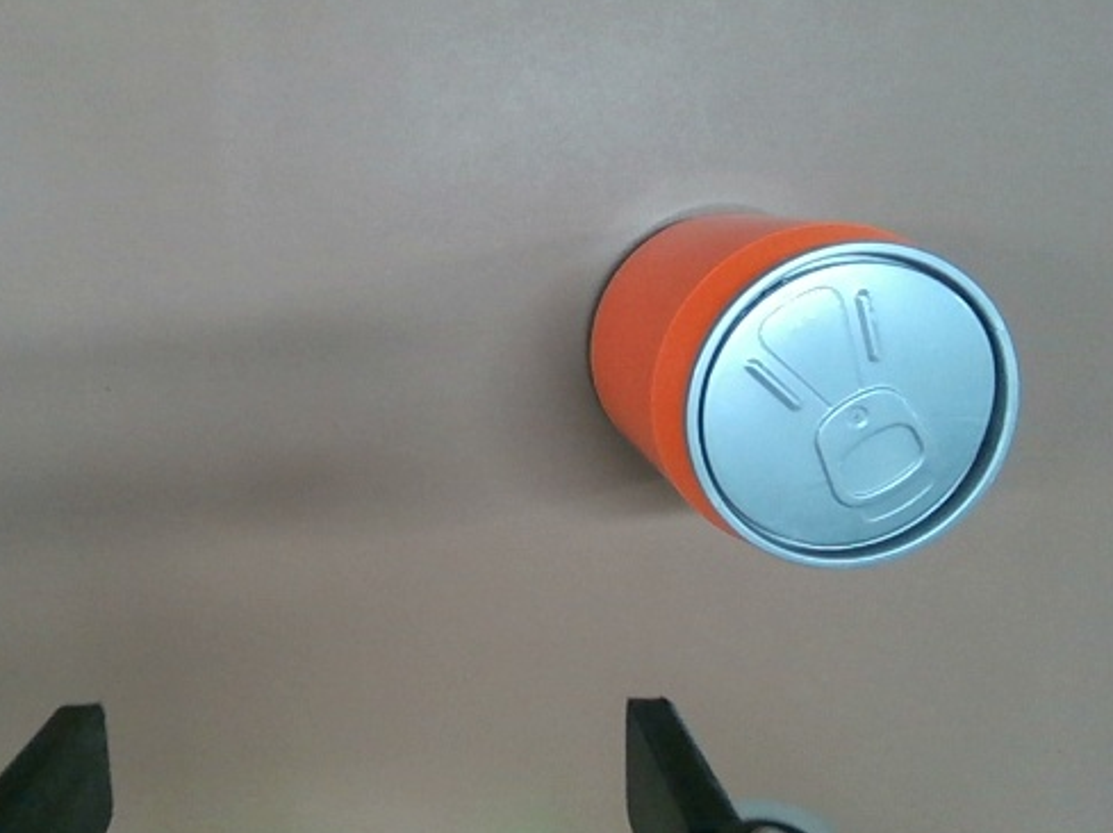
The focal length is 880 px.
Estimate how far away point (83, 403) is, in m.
0.64
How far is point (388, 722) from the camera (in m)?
0.70
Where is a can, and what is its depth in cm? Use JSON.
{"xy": [813, 376], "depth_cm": 42.4}
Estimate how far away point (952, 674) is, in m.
0.69
